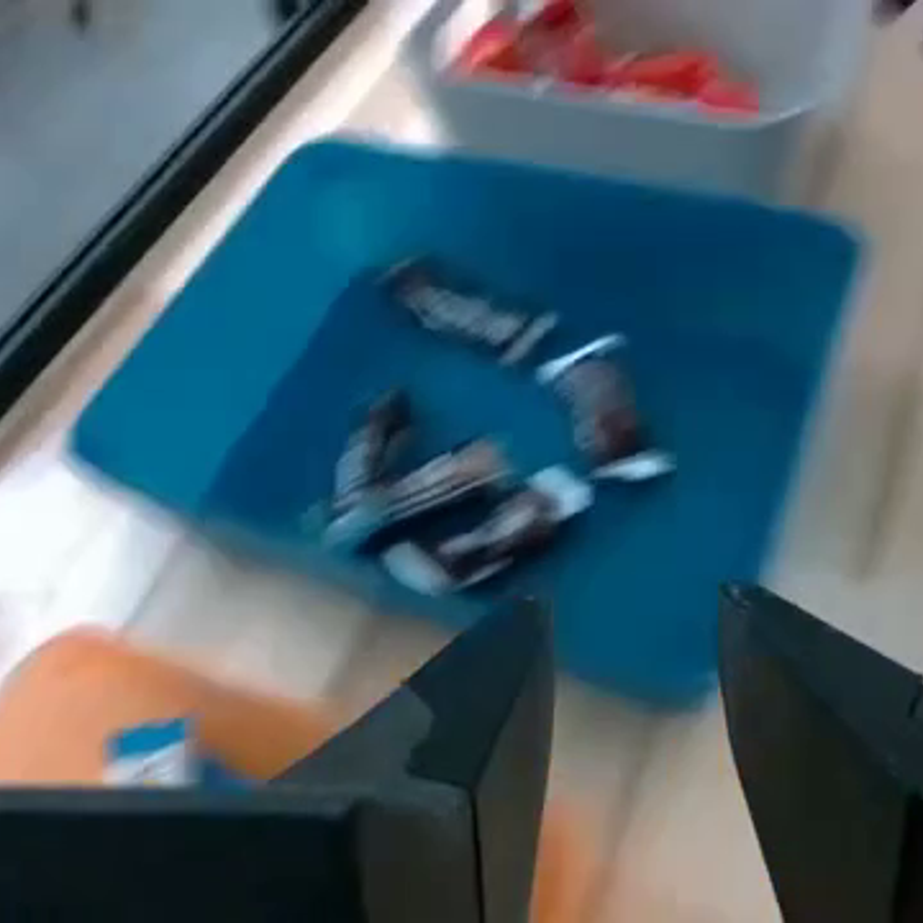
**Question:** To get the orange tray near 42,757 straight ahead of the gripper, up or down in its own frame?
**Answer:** down

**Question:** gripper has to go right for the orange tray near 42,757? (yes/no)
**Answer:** no

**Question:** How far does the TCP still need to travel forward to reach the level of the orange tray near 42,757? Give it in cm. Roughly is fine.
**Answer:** 12 cm

